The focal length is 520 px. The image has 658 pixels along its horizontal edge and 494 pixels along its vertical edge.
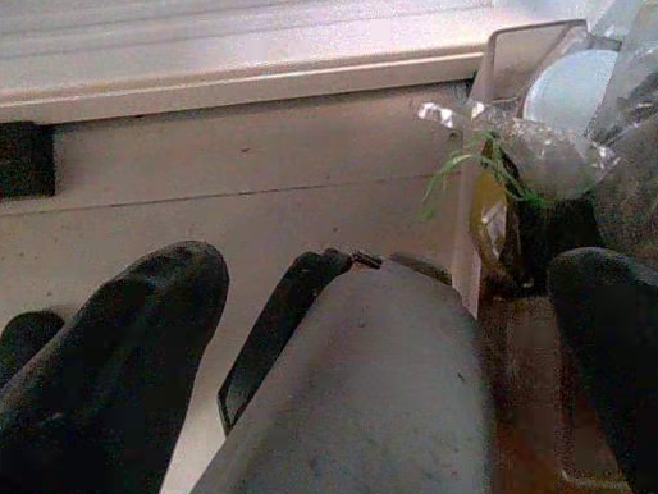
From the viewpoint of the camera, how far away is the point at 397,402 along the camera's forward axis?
4.24 inches

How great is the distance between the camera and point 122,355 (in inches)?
2.61

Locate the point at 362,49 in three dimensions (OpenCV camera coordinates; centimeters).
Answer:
(2.8, -16.3, 41.7)

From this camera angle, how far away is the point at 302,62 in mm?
431

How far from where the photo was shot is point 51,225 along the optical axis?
0.524m

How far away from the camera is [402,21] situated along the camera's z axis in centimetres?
40.8

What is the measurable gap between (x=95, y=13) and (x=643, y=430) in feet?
1.578

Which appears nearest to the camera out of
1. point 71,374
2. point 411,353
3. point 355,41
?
point 71,374

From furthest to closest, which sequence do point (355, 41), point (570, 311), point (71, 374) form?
point (355, 41) > point (570, 311) > point (71, 374)

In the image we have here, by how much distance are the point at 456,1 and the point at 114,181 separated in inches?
13.82

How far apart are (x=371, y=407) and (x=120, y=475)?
5.1 cm

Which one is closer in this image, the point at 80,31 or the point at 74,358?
the point at 74,358

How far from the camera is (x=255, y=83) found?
445mm

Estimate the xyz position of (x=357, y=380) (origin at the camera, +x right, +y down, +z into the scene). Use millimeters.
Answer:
(6, 28, 112)

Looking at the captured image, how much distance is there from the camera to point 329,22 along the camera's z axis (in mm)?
421

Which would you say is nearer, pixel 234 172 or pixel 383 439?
pixel 383 439

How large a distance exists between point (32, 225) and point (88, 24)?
0.685 ft

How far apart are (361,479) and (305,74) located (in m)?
0.391

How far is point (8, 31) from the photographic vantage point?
1.463 ft

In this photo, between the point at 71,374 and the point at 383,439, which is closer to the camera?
the point at 71,374

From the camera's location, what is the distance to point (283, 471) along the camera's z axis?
9.1cm

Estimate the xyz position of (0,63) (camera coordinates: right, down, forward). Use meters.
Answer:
(-0.290, -0.163, 0.461)

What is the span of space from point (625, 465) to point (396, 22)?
39.7cm
